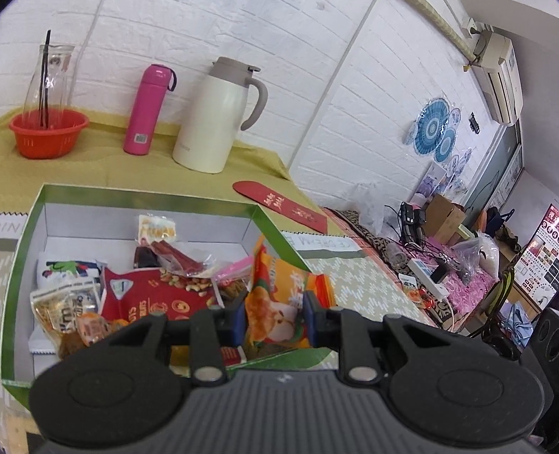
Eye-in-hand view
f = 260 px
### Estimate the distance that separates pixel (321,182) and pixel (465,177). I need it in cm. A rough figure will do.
about 144 centimeters

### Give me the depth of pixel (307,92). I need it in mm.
about 704 millimeters

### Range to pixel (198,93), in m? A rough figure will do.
about 0.51 meters

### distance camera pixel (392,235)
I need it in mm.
about 1000 millimeters

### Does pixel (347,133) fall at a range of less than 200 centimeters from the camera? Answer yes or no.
yes

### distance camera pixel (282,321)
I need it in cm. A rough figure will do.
about 13 centimeters

